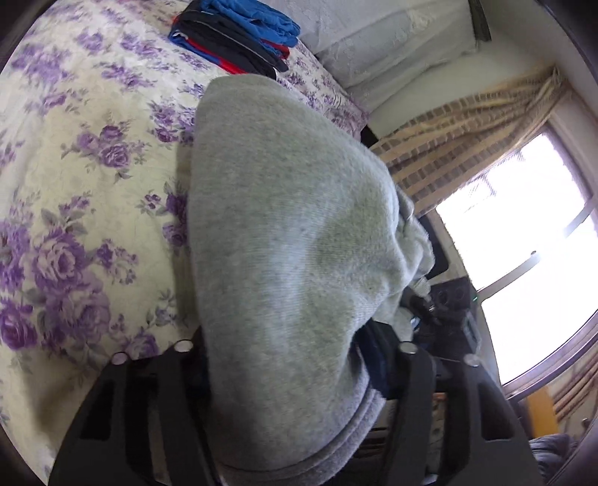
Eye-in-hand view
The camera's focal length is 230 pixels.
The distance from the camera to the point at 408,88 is 35.0 inches.
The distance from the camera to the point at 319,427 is 2.8 inches.
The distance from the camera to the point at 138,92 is 4.4 inches.
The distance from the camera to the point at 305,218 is 3.4 inches.
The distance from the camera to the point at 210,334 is 2.9 inches.
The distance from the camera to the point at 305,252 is 3.3 inches.
